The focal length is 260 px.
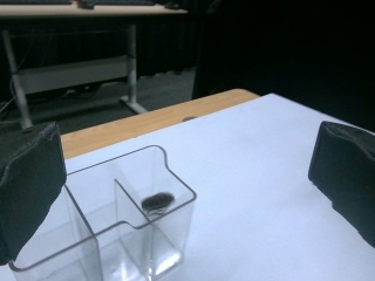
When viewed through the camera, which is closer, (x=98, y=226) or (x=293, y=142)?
(x=98, y=226)

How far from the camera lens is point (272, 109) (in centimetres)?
58.8

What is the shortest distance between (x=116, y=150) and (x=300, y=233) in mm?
268

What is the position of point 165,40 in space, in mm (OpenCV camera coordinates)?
(-214, -968, 2445)

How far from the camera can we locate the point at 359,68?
886 mm

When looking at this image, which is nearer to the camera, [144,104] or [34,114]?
[34,114]

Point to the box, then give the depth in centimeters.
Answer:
(114,234), 15.2 centimeters

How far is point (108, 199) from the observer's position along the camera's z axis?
207 mm

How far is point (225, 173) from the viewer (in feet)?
1.212

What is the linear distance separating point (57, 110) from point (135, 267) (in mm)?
1990

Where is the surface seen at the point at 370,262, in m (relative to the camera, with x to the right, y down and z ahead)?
(0.186, 0.125, 0.272)

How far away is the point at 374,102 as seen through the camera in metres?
0.865

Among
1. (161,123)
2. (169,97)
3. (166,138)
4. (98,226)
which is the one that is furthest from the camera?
(169,97)

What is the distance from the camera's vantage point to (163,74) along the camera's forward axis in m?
2.840

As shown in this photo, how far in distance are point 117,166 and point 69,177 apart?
3.9 cm

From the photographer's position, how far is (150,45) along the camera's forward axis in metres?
2.362

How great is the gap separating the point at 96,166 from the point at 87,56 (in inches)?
76.37

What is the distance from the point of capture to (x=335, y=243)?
0.287m
